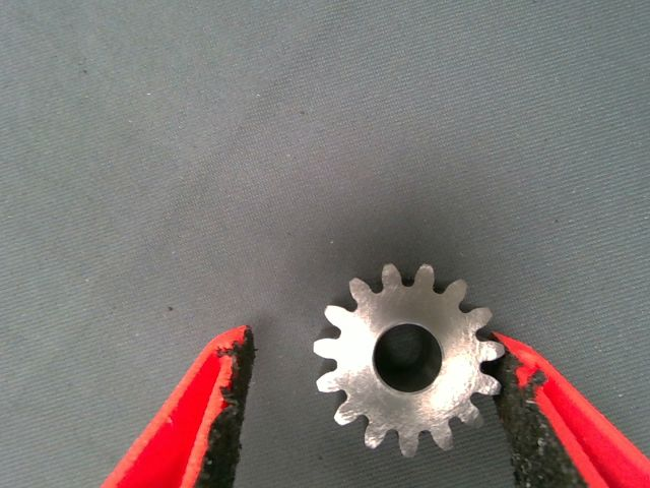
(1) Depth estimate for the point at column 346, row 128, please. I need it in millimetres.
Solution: 113 millimetres.
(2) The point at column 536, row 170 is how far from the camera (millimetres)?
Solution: Approximately 109 millimetres.
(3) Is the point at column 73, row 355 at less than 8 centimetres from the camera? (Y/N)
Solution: N.
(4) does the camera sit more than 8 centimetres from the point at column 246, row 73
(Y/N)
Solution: Y.
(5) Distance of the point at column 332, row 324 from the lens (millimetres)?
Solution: Depth: 106 millimetres.
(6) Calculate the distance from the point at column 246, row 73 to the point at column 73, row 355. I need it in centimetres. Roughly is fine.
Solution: About 9 centimetres apart.
